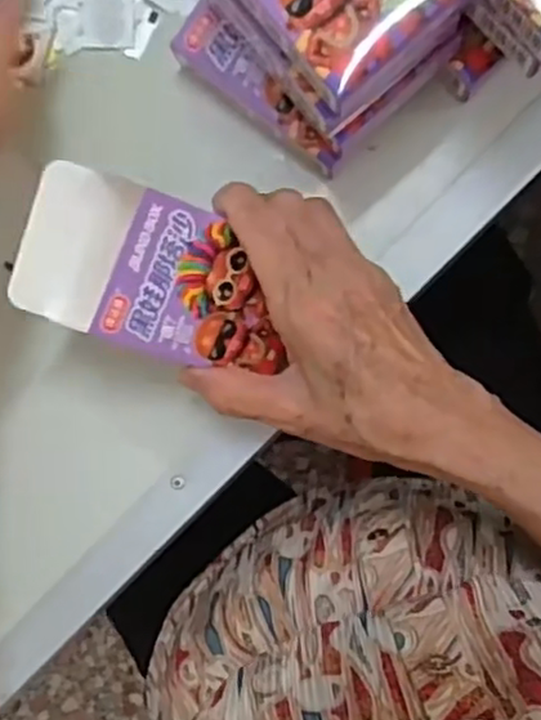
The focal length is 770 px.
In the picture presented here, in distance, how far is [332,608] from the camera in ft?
1.281

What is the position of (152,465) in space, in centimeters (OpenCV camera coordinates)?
(-6.1, 5.6, 39.9)

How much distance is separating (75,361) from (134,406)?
38mm

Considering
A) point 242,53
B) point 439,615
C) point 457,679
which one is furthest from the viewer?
point 242,53

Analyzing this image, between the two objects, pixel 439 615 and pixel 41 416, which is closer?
pixel 439 615

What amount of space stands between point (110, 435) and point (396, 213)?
182mm

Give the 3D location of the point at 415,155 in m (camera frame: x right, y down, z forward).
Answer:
(0.071, -0.096, 0.388)

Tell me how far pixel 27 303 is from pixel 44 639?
7.38 inches

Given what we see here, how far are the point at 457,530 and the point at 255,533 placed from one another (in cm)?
14.8

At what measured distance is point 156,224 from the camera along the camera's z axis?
0.323 m

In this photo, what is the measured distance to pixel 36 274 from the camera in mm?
335

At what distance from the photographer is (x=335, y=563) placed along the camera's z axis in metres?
0.409

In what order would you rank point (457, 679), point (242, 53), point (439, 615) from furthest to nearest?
point (242, 53) → point (439, 615) → point (457, 679)

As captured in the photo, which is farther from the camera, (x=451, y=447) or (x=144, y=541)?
(x=144, y=541)

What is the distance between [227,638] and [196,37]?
29.8 cm

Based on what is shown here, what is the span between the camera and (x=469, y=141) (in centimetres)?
38.4

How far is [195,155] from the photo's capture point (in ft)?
1.329

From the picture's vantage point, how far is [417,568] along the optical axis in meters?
0.388

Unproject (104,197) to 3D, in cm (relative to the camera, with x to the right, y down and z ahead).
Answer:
(-6.6, -6.2, 32.9)

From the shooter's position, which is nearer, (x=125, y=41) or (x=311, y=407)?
(x=311, y=407)

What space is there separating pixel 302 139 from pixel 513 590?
230mm

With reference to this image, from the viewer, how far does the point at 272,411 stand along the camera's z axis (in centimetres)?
34.1

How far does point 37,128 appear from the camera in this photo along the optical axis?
0.413 m
